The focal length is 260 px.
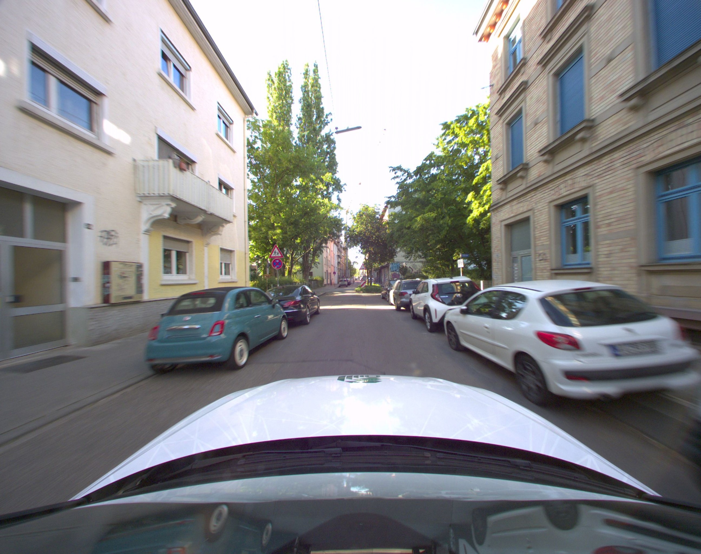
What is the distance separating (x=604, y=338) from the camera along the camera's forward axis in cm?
282

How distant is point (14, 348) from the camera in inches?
197

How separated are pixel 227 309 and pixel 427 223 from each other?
38.4 ft

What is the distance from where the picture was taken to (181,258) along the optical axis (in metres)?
10.1

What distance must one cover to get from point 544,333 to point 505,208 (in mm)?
8373

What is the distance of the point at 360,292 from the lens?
29.2 m

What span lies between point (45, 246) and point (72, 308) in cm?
143

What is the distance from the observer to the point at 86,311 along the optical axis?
6004mm

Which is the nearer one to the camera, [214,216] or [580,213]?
[580,213]

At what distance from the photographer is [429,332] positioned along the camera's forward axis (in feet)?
23.8

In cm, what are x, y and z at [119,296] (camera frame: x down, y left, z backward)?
(53, 593, -658)

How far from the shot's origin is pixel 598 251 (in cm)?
619

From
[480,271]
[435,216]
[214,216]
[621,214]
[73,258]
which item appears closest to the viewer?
[621,214]

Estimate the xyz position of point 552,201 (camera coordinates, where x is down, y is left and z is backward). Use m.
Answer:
(-2.12, -5.70, -7.59)

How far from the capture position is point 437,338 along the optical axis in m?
6.87

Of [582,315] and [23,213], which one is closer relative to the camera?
[582,315]

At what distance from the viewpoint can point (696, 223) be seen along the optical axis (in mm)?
4583

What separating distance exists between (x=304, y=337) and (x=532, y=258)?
7.56 meters

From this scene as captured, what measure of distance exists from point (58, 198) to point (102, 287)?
209 cm

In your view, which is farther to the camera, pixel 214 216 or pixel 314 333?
pixel 214 216

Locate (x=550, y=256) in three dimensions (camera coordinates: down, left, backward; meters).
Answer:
(-0.55, -5.72, -7.67)

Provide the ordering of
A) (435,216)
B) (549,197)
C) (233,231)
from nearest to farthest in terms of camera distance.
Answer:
(549,197), (233,231), (435,216)

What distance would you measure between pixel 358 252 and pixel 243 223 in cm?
1965
